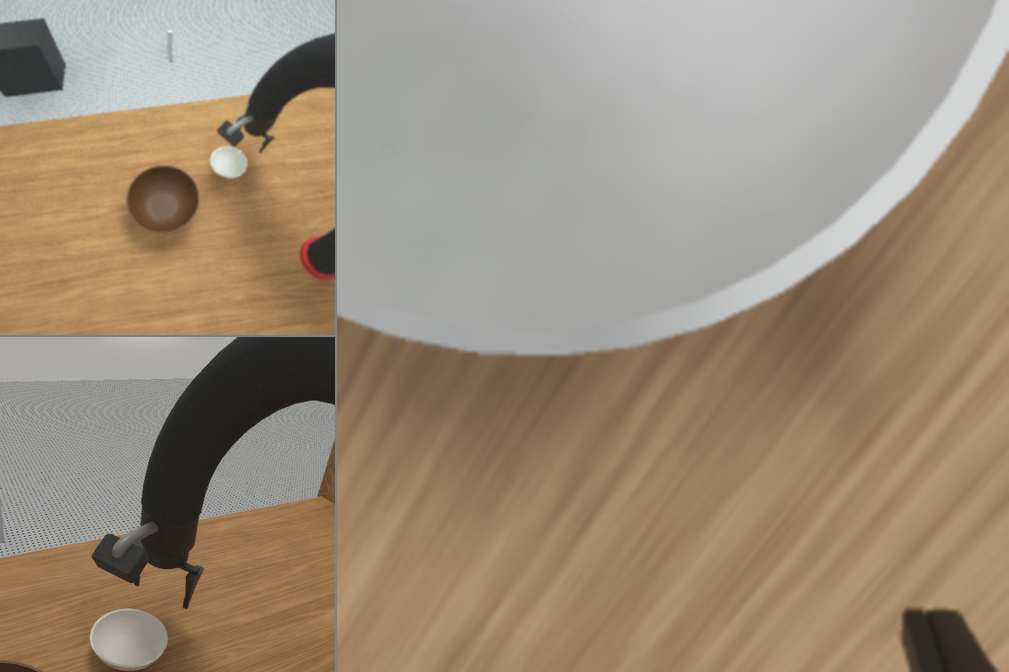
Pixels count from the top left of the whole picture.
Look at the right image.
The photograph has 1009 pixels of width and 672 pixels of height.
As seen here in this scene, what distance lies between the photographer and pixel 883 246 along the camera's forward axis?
14.8cm

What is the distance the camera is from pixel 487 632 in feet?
0.57

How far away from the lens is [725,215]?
4.94 inches

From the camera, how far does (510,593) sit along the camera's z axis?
0.560 feet

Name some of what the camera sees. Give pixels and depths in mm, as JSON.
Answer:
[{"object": "bowl", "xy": [514, 18], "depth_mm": 132}]

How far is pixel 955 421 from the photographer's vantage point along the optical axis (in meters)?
0.16

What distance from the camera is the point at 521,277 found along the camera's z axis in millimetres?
126

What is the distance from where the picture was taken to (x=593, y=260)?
127mm
